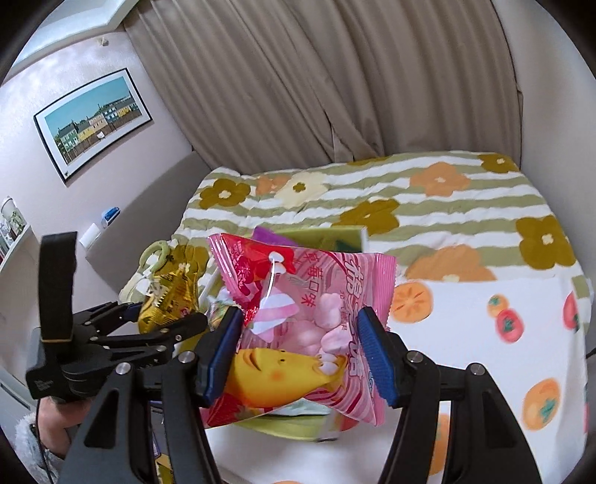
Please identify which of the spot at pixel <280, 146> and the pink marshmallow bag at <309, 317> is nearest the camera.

The pink marshmallow bag at <309, 317>

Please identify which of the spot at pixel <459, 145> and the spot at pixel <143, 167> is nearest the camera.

The spot at pixel <459, 145>

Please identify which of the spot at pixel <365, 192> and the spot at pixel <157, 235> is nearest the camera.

The spot at pixel <365, 192>

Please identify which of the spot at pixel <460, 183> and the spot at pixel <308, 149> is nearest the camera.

The spot at pixel <460, 183>

